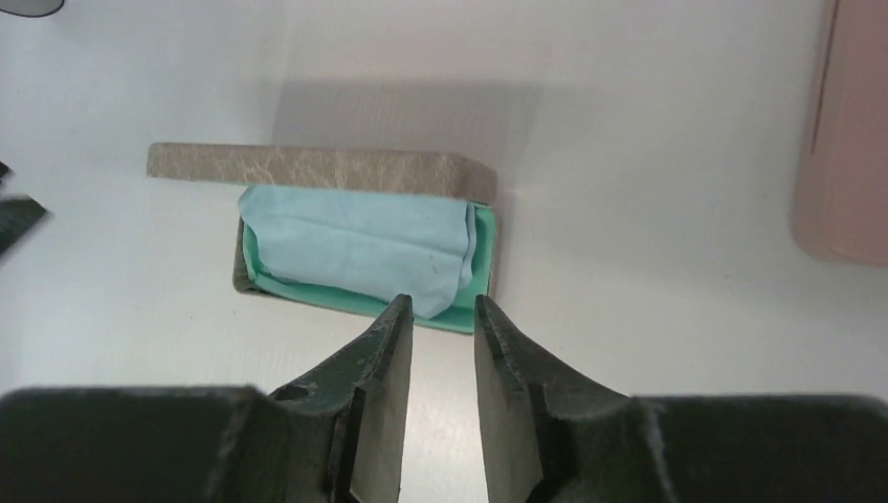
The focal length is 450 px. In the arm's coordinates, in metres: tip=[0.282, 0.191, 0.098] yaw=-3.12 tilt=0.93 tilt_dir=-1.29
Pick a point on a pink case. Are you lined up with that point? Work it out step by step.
Pink case: pixel (840, 225)
Spot straight below the gripper: (502, 283)
Offset right in the image ~ 0.138 m
Offset up in the image ~ 0.027 m
Image right, in the arm's axes = (cos(yaw), sin(yaw)) = (cos(-3.12), sin(-3.12)) = (-1.000, -0.022)
Image up, in the arm's axes = (-sin(yaw), cos(yaw)) = (0.022, -1.000)
Move = offset right * image right + offset up * image up = 0.138 * (-1.000, -0.022) + 0.027 * (0.022, -1.000) = (-0.137, -0.030) m
New position = tip + move = (0.282, 0.191) + (-0.137, -0.030) = (0.145, 0.161) m
Length of the move = sqrt((-0.137)**2 + (-0.030)**2) = 0.140 m
Lined up (within 0.02 m)? 0.140 >= 0.02, so no
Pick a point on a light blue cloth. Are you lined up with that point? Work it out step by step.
Light blue cloth: pixel (377, 245)
Spot straight below the gripper: (502, 283)
Offset right in the image ~ -0.071 m
Offset up in the image ~ 0.021 m
Image right, in the arm's axes = (cos(yaw), sin(yaw)) = (cos(-3.12), sin(-3.12)) = (-1.000, -0.022)
Image up, in the arm's axes = (-sin(yaw), cos(yaw)) = (0.022, -1.000)
Move = offset right * image right + offset up * image up = -0.071 * (-1.000, -0.022) + 0.021 * (0.022, -1.000) = (0.071, -0.019) m
New position = tip + move = (0.282, 0.191) + (0.071, -0.019) = (0.353, 0.172) m
Length of the move = sqrt(0.071**2 + (-0.019)**2) = 0.073 m
Lined up (within 0.02 m)? 0.073 >= 0.02, so no
